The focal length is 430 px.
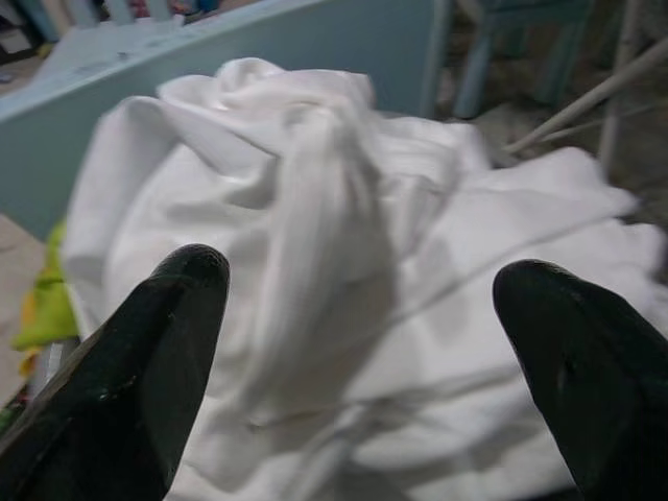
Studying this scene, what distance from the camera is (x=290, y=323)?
0.161 m

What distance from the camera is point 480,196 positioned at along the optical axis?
0.234m

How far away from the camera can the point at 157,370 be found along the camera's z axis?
6.3 centimetres

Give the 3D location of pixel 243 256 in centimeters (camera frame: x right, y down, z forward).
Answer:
(-3.8, 0.2, 17.0)

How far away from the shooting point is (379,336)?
194mm

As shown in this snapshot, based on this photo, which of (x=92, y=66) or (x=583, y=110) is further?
(x=583, y=110)

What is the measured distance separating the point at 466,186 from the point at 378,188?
0.059 m

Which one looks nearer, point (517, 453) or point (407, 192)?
point (517, 453)

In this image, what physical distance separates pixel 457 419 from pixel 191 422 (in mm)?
129

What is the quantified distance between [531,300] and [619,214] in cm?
16.7

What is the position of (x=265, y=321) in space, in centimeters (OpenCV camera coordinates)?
(-2.8, 2.7, 15.9)

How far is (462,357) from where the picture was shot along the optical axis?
18.5cm

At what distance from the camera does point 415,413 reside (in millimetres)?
180

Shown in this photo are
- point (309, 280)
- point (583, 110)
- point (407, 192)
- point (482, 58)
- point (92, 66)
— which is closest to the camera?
point (309, 280)

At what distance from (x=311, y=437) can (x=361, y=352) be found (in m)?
0.042

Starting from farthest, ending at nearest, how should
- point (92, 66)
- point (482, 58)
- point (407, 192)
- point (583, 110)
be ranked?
point (482, 58) > point (583, 110) > point (92, 66) > point (407, 192)

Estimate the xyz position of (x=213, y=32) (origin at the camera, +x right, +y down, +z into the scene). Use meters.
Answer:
(-0.086, -0.150, 0.287)

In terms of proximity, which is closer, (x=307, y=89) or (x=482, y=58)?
(x=307, y=89)

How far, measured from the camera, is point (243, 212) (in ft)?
0.618

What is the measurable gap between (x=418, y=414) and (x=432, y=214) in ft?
0.318

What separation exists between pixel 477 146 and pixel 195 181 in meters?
0.174

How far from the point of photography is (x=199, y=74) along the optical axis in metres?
0.289

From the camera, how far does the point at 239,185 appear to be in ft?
0.641
